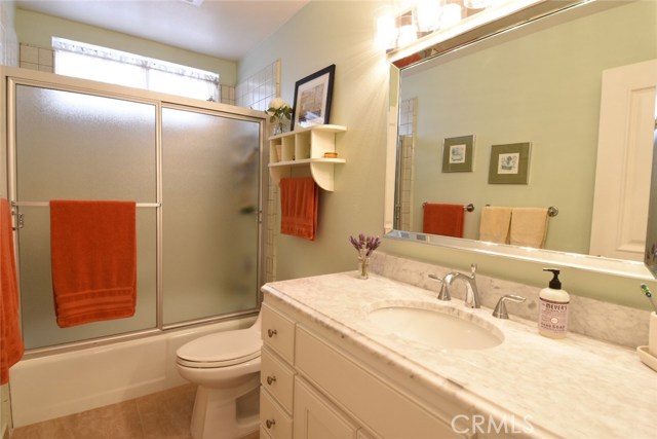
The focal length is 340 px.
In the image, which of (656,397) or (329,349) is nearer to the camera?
(656,397)

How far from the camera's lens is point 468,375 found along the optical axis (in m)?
0.65

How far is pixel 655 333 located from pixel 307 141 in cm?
159

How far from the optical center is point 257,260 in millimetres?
2551

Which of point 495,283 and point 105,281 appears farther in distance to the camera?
point 105,281

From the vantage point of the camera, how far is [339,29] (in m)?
1.78

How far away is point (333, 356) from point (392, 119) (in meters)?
1.02

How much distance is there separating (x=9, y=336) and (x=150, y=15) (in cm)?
205

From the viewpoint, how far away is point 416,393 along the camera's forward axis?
685mm

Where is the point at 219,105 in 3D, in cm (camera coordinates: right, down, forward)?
(-74, -77, 229)

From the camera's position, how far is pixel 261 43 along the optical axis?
260 centimetres

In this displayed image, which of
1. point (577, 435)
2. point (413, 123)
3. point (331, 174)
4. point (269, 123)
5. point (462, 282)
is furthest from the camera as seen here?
point (269, 123)

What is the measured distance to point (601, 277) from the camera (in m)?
0.88

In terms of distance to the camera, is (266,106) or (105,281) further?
(266,106)

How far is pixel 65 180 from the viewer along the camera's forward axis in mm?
1852

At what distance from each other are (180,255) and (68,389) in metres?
0.91

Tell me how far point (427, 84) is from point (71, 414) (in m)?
2.48

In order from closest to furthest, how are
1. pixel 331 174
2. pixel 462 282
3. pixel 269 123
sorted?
pixel 462 282, pixel 331 174, pixel 269 123

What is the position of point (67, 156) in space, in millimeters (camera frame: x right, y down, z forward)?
(-1434, -344, 1854)

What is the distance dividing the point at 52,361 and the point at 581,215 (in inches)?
98.1

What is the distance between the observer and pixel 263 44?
2.58m

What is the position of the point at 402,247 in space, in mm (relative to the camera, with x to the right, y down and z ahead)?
(321, 120, 1459)

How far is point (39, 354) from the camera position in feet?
6.02
